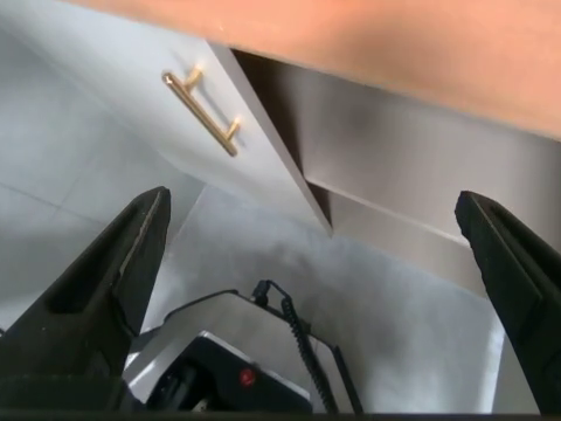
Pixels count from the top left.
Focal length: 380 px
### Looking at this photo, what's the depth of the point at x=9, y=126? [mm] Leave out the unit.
676

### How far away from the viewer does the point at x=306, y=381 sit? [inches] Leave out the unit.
27.3

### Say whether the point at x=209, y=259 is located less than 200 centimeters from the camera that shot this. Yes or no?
Yes.

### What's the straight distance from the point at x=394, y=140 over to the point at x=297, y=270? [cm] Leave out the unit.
51.6

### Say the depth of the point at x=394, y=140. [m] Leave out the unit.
0.590

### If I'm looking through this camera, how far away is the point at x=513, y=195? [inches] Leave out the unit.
20.6

